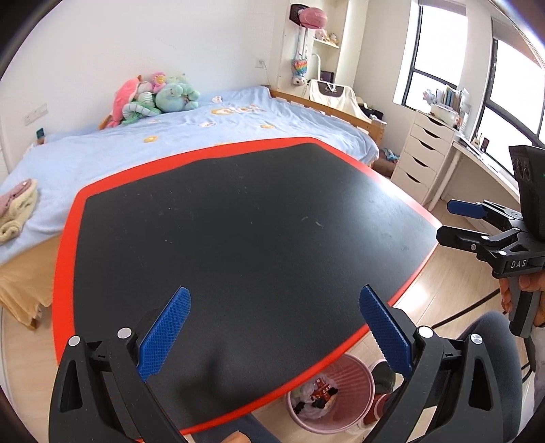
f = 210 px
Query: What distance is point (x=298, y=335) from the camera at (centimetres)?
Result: 19.9 centimeters
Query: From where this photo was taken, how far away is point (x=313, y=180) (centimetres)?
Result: 43.1 centimeters
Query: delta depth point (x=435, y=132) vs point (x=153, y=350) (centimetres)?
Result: 95.5 centimeters
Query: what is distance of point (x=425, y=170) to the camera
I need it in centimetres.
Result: 121.3 centimeters
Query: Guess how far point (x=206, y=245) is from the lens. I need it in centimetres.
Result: 27.3 centimeters
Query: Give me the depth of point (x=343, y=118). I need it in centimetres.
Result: 104.2 centimeters
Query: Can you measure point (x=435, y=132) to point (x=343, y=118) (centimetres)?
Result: 72.8 centimeters
